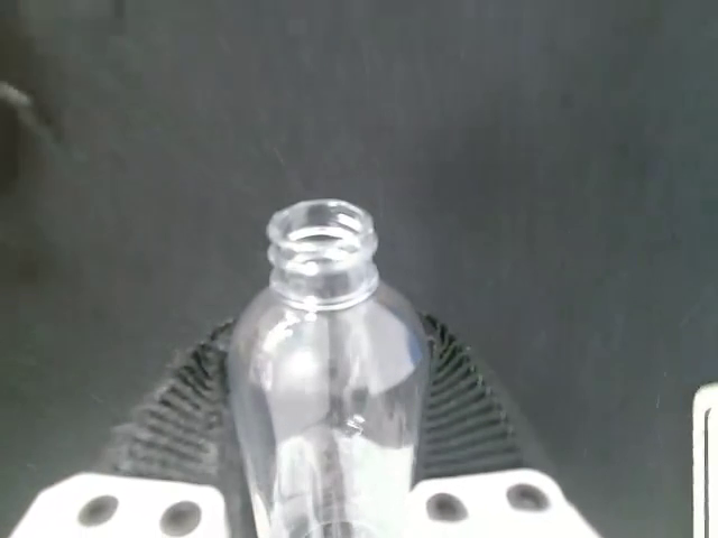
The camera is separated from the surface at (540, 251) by 23.3 cm.
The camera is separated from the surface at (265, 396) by 10.8 cm.
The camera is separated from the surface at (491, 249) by 23.0 cm.
